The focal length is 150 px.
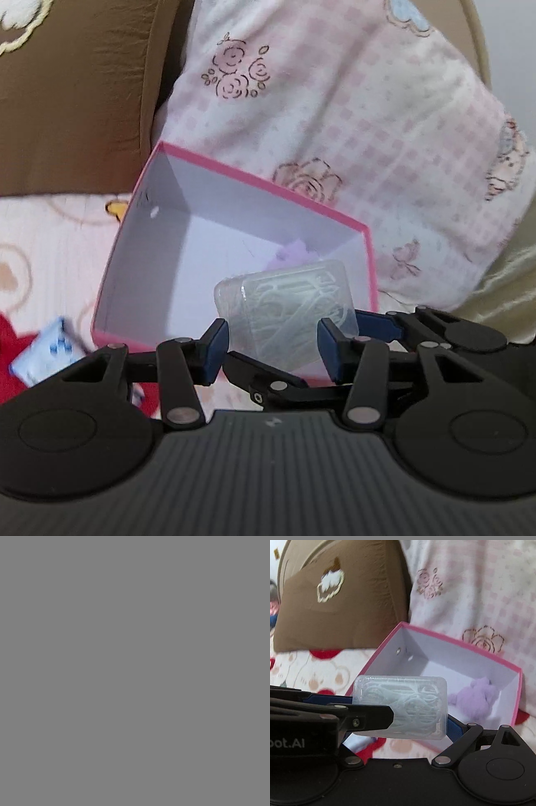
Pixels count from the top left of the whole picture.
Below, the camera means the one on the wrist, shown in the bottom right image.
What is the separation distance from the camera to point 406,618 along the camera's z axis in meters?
0.378

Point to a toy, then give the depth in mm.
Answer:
[476, 698], 301 mm

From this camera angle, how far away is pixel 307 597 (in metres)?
0.429

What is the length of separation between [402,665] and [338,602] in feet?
0.879

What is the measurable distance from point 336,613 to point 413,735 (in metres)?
0.427

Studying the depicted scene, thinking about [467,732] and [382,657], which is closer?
[467,732]

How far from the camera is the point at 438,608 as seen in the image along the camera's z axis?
0.325 meters

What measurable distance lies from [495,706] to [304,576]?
2.435 ft

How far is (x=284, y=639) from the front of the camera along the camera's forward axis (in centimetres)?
50.4

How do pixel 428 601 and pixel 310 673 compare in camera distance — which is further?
pixel 310 673

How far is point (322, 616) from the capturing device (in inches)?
16.86

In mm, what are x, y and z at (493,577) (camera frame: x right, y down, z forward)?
(176, -186, 212)

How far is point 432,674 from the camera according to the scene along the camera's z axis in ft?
1.201

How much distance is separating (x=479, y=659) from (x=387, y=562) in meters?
0.308

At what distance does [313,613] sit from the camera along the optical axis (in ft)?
1.426

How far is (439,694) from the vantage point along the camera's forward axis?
131 mm

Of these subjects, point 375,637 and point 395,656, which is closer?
point 395,656

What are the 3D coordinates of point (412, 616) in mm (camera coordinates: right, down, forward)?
(24, -142, 367)
